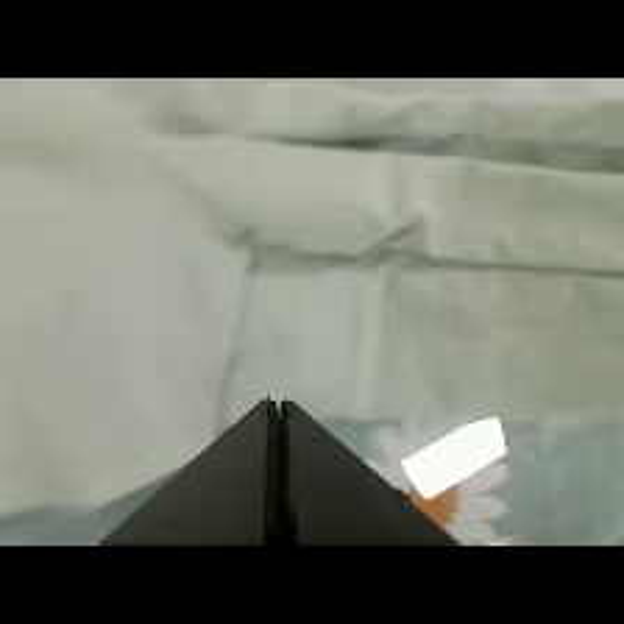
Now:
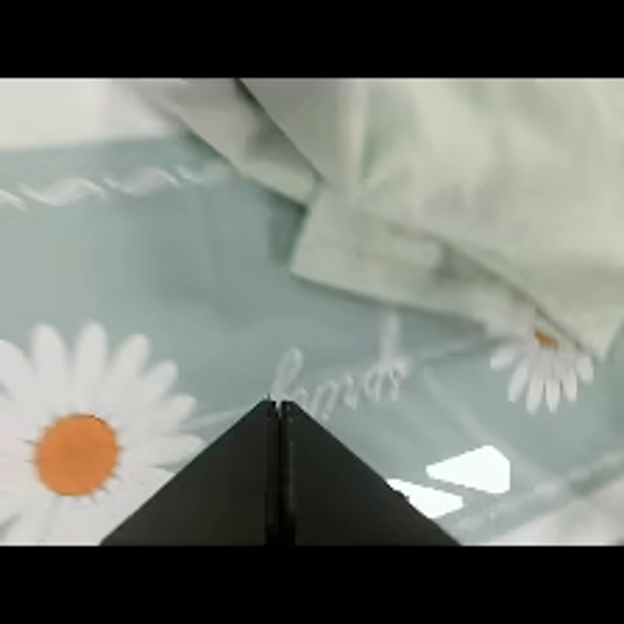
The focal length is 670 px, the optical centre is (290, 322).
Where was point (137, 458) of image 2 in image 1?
out of view
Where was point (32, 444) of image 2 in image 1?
out of view
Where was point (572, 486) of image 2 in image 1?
out of view
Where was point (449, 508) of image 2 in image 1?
out of view
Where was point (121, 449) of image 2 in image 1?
out of view
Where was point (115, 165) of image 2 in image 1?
out of view
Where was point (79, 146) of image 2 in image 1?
out of view
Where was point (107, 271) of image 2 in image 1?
out of view
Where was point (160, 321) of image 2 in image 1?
out of view
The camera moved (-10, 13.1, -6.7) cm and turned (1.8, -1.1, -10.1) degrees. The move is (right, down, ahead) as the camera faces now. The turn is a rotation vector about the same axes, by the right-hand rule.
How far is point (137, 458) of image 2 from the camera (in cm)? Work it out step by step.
Match in image 1: out of view, so can't triangulate
Estimated depth ≈ 31.4 cm
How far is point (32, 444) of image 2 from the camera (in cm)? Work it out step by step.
Match in image 1: out of view, so can't triangulate
Estimated depth ≈ 29.0 cm
